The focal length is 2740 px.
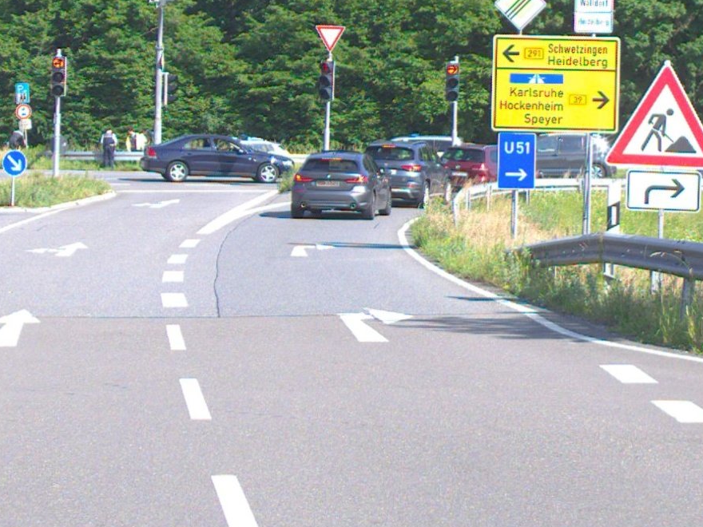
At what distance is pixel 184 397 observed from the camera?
1777 cm

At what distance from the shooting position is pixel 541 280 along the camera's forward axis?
98.5ft

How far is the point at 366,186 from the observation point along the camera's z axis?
58556 millimetres

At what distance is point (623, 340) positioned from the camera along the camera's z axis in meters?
22.8

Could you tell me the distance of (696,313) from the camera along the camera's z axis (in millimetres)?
23069

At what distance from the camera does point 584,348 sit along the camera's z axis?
73.2 ft

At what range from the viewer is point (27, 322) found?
2488 centimetres

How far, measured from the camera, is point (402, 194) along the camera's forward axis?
194 feet

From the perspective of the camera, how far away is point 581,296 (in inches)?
1080

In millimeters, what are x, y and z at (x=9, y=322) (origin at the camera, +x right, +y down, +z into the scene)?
(-3123, 543, 24965)
